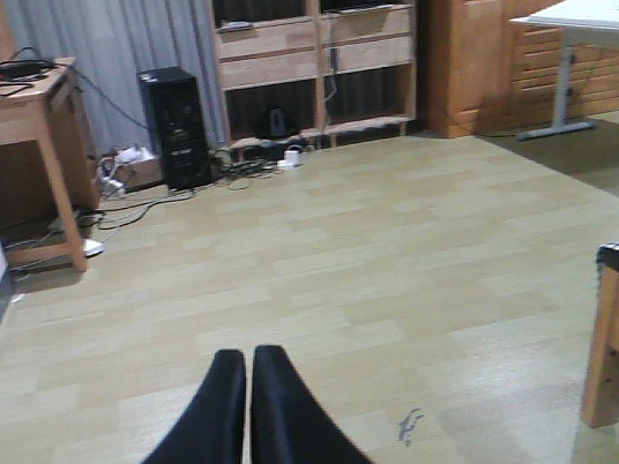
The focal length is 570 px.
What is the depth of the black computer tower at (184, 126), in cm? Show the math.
True span ~ 29.7 cm
Edges: (150, 133), (204, 123)
Apparent span = sqrt((204 - 150)**2 + (133 - 123)**2) = 55 px
Depth = focal length * true span / apparent span = 570 * 29.7 / 55 = 307.8 cm
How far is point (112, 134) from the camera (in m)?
3.65
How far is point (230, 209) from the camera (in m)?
2.81
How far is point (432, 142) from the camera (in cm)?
341.8
